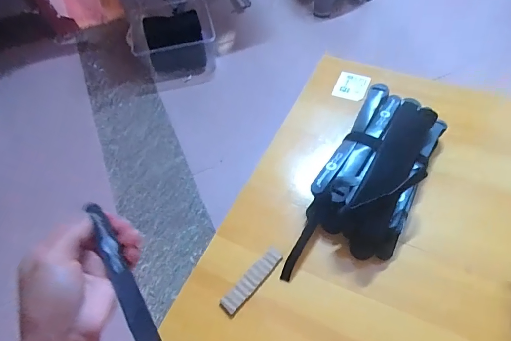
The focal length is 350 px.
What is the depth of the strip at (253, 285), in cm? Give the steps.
Endpoints: (279, 251), (224, 311)
True size ≈ 9.3 cm
Size in the image = √((279 - 224)² + (311 - 251)²) = 81 px
Depth = focal length × true size / size in the image = 350 × 9.3 / 81 = 40.2 cm
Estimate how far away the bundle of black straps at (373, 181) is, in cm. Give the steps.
Endpoints: (371, 85), (287, 281)
True size ≈ 26.6 cm
Size in the image = √((371 - 287)² + (281 - 85)²) = 213 px
Depth = focal length × true size / size in the image = 350 × 26.6 / 213 = 43.7 cm
